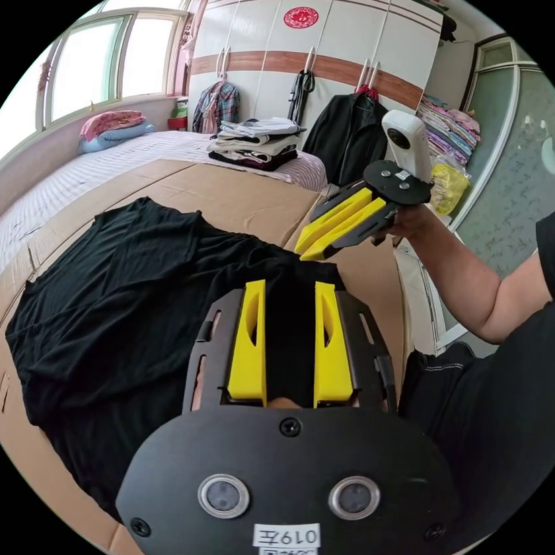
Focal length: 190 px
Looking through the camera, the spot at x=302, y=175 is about 803 mm away.
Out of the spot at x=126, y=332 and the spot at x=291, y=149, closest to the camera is the spot at x=126, y=332.
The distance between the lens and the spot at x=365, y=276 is 354 mm.
